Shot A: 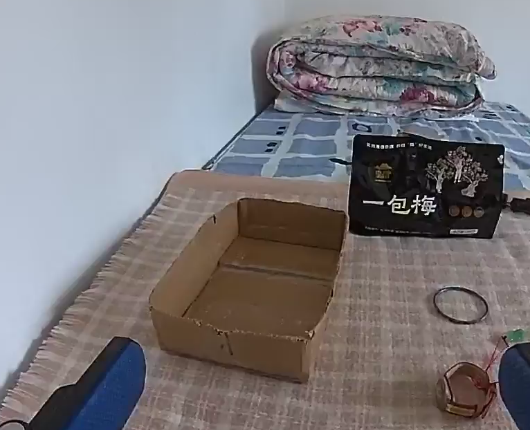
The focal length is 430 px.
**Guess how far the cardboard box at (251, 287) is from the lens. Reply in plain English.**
It's 521 millimetres away.

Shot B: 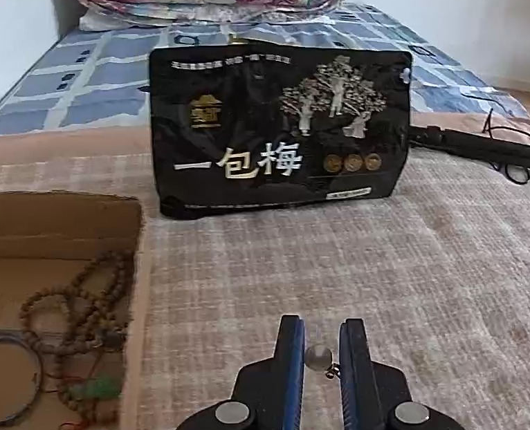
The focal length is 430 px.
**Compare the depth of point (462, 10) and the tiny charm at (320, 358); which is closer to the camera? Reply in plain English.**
The tiny charm at (320, 358) is the nearer one.

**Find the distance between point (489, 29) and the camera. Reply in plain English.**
That's 1602 millimetres.

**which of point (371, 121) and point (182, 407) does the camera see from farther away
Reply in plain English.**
It would be point (371, 121).

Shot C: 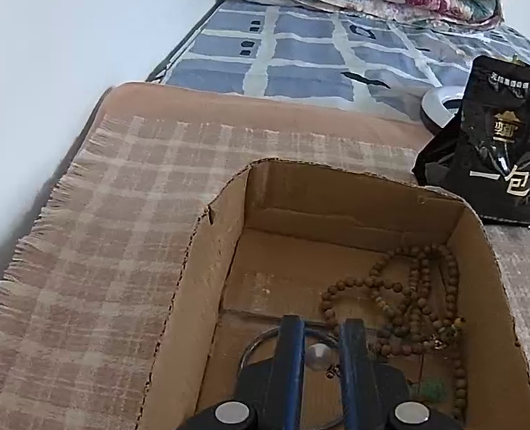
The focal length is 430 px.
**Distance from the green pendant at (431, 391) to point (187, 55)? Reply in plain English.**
The distance is about 625 millimetres.

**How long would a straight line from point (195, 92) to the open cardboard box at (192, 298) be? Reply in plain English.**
About 338 millimetres apart.

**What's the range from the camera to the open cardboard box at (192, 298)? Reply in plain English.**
Roughly 217 millimetres from the viewpoint.

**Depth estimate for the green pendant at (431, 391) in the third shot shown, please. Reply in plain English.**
Depth: 223 millimetres.

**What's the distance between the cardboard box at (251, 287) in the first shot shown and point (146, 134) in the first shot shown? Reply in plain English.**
It comes to 351 millimetres.

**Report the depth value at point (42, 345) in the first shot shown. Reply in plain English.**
It's about 428 millimetres away.

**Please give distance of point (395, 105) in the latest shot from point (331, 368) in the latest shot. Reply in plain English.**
Approximately 424 millimetres.

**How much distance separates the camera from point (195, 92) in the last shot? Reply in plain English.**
493 millimetres or so.

